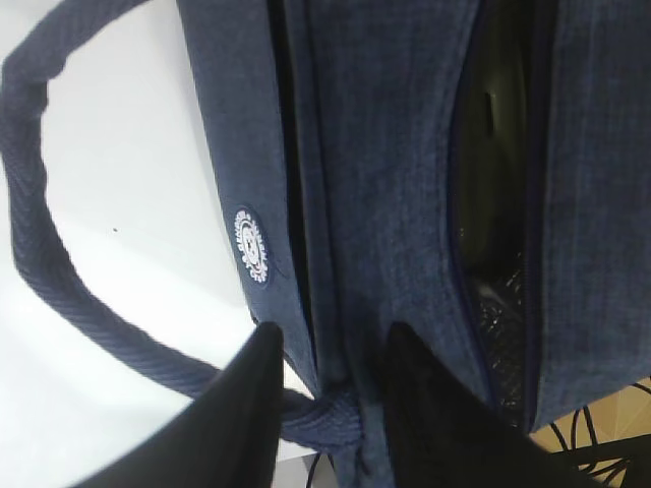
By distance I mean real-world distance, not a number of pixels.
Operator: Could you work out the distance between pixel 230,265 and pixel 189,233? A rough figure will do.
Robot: Roughly 32 mm
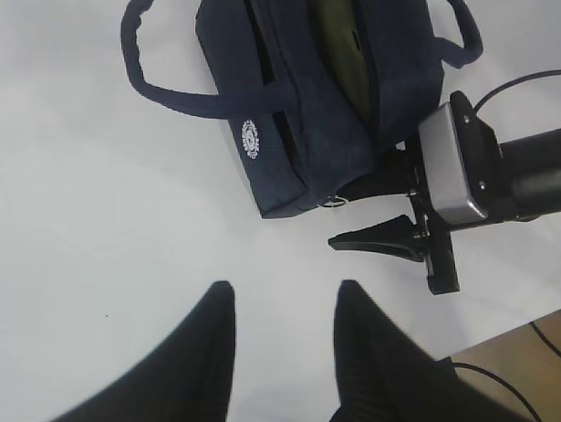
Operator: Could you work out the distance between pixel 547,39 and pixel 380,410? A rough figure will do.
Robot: Roughly 585 mm
